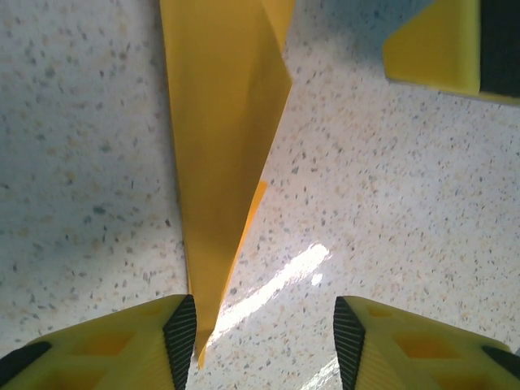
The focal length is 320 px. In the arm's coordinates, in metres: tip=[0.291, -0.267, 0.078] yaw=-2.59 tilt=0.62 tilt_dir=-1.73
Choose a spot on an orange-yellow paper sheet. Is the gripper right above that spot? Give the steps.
Orange-yellow paper sheet: pixel (228, 77)
Where the gripper would land: (208, 264)
Offset right in the picture ≈ 0.007 m
Offset up in the picture ≈ 0.085 m
Picture right, in the arm's axes = (cos(yaw), sin(yaw)) = (cos(-2.59), sin(-2.59)) = (-0.852, -0.524)
Picture up, in the arm's axes = (-sin(yaw), cos(yaw)) = (0.524, -0.852)
Move = offset right × picture right + offset up × picture up = 0.007 × (-0.852, -0.524) + 0.085 × (0.524, -0.852) = (0.039, -0.076) m
Goal = tip + move = (0.291, -0.267) + (0.039, -0.076) = (0.330, -0.343) m
Distance to move = √(0.039² + (-0.076)²) = 0.085 m
Lined up (within 0.02 m)? 0.085 ≥ 0.02, so no
